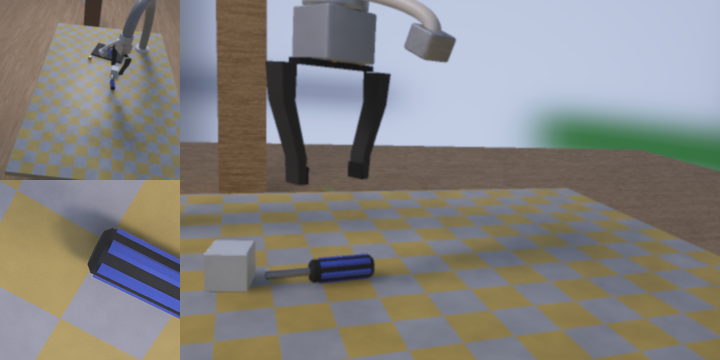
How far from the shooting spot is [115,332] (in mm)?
267

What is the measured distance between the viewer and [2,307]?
0.27 meters

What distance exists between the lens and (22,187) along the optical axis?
0.24 metres

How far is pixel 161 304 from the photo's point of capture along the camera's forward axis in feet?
0.77

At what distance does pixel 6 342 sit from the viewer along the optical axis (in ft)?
0.91

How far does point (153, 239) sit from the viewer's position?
24.7 centimetres

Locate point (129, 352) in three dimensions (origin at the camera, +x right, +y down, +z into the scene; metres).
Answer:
(0.022, 0.046, 0.271)

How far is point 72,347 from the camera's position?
273mm

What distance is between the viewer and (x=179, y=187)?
0.773 ft

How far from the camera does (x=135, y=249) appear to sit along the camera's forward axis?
22.9 cm
